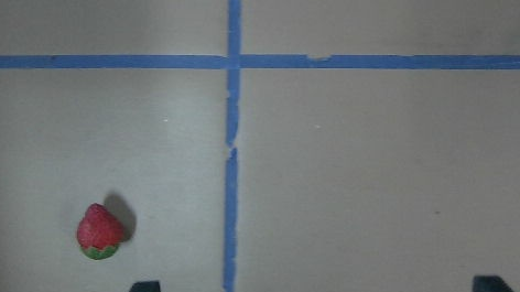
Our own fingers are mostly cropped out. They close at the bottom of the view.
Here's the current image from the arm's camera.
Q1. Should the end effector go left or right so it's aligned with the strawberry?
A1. left

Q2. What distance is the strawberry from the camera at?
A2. 373 mm

